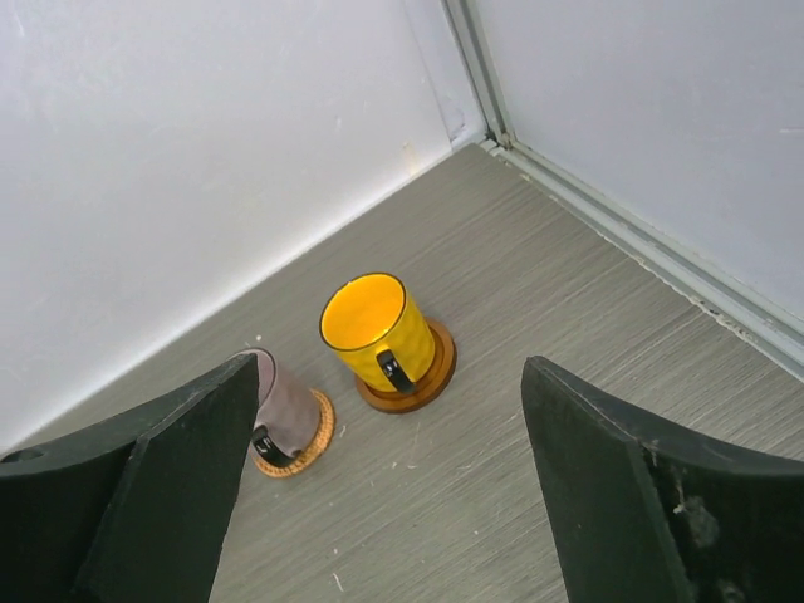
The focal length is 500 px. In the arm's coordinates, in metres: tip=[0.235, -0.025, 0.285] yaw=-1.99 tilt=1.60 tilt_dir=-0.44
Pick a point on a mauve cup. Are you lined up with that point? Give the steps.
Mauve cup: at (289, 413)
Going straight down, the gripper lands at: (566, 577)
Gap right in the picture ≈ -0.204 m
Gap up in the picture ≈ 0.143 m
Picture right, in the arm's axes = (cos(yaw), sin(yaw)) = (cos(-1.99), sin(-1.99)) = (-0.407, -0.913)
Picture up, in the arm's axes = (-sin(yaw), cos(yaw)) = (0.913, -0.407)
Move = gap right · picture right + gap up · picture up = -0.204 · (-0.407, -0.913) + 0.143 · (0.913, -0.407) = (0.214, 0.128) m
New position = tip + move = (0.235, -0.025) + (0.214, 0.128) = (0.449, 0.103) m
Distance to move = √(0.214² + 0.128²) = 0.249 m
Lined up (within 0.02 m)? 0.249 ≥ 0.02, so no
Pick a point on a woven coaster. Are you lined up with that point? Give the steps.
Woven coaster: at (314, 451)
Going straight down, the gripper lands at: (566, 577)
Gap right in the picture ≈ -0.210 m
Gap up in the picture ≈ 0.132 m
Picture right, in the arm's axes = (cos(yaw), sin(yaw)) = (cos(-1.99), sin(-1.99)) = (-0.407, -0.913)
Picture up, in the arm's axes = (-sin(yaw), cos(yaw)) = (0.913, -0.407)
Move = gap right · picture right + gap up · picture up = -0.210 · (-0.407, -0.913) + 0.132 · (0.913, -0.407) = (0.206, 0.138) m
New position = tip + move = (0.235, -0.025) + (0.206, 0.138) = (0.441, 0.113) m
Distance to move = √(0.206² + 0.138²) = 0.248 m
Lined up (within 0.02 m)? 0.248 ≥ 0.02, so no
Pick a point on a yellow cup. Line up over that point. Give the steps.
Yellow cup: at (372, 323)
Going straight down, the gripper lands at: (566, 577)
Gap right in the picture ≈ -0.123 m
Gap up in the picture ≈ 0.224 m
Picture right, in the arm's axes = (cos(yaw), sin(yaw)) = (cos(-1.99), sin(-1.99)) = (-0.407, -0.913)
Picture up, in the arm's axes = (-sin(yaw), cos(yaw)) = (0.913, -0.407)
Move = gap right · picture right + gap up · picture up = -0.123 · (-0.407, -0.913) + 0.224 · (0.913, -0.407) = (0.255, 0.021) m
New position = tip + move = (0.235, -0.025) + (0.255, 0.021) = (0.490, -0.004) m
Distance to move = √(0.255² + 0.021²) = 0.256 m
Lined up to begin with (within 0.02 m)? 0.256 ≥ 0.02, so no
